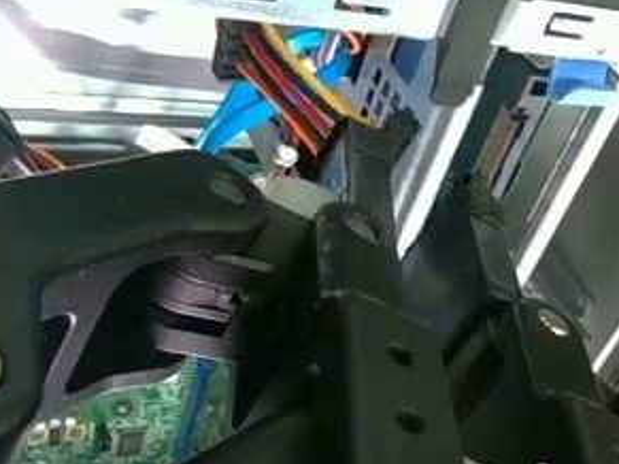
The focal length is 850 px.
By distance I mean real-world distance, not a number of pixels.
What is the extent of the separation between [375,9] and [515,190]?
0.284 ft

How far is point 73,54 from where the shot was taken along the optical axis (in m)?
0.325

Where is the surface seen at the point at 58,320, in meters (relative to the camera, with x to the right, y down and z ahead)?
(-0.028, 0.010, 0.095)

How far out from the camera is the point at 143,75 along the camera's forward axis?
0.341 m

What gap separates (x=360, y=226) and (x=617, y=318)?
166mm

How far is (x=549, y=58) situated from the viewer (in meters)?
0.189

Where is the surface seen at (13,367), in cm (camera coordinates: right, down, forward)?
(-2.6, 1.2, 7.4)

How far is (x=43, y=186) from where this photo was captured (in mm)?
98

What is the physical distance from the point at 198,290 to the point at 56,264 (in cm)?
2.9

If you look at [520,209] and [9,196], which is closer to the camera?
[9,196]

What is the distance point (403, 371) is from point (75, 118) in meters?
0.277

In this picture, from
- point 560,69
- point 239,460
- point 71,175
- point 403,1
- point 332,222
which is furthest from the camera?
point 560,69

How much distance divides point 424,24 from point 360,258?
0.061 meters

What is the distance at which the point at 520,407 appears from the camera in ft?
0.361

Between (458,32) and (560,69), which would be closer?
(458,32)

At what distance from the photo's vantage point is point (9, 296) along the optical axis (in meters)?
0.081

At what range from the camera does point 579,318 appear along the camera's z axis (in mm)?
307

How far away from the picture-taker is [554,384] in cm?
11.2

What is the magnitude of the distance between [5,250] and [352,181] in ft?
0.217

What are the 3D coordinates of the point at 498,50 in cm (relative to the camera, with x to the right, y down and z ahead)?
(4.5, -4.4, 20.0)

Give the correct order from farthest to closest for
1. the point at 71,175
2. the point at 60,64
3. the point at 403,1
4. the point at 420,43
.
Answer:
the point at 60,64 > the point at 420,43 > the point at 403,1 > the point at 71,175

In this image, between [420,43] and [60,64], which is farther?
[60,64]

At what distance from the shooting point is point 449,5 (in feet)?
0.526
